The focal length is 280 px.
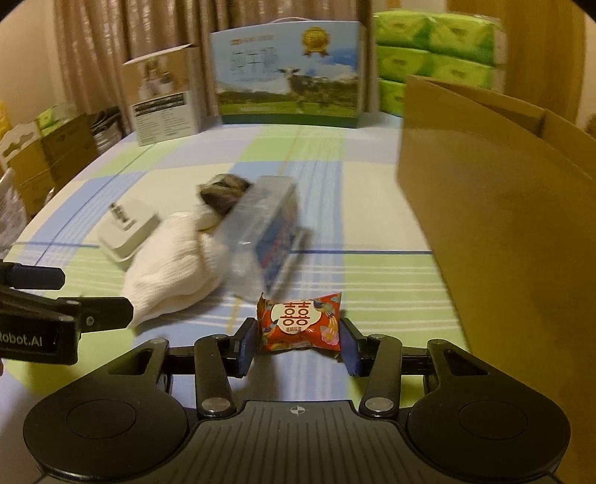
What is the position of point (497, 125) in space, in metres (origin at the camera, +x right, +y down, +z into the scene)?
(0.100, -0.066, 0.101)

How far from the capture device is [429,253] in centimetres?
21.9

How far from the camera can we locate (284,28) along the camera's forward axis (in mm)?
349

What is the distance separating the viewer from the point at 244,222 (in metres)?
0.171

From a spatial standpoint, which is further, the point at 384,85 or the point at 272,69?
the point at 384,85

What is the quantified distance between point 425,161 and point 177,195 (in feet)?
0.887

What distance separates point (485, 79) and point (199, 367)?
54.0cm

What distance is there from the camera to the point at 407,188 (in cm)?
26.5

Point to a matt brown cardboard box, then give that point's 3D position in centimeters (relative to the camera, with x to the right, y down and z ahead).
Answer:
[503, 209], at (10.2, -2.4, 11.0)

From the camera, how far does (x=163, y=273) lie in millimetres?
165

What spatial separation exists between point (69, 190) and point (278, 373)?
1.605 feet

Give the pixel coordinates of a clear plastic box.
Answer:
(261, 227)

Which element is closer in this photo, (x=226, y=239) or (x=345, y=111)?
(x=226, y=239)

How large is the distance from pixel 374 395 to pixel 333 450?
0.022 meters

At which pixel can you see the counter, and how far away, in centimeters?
(373,268), 21.0 centimeters

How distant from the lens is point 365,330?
0.560 ft

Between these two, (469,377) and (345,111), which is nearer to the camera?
(469,377)

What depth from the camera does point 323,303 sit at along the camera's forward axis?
0.483 feet

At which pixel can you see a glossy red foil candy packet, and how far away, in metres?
(300,322), 0.140 metres

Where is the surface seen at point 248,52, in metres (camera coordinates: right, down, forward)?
(-0.088, -0.367, 0.392)

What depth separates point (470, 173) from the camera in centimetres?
13.8
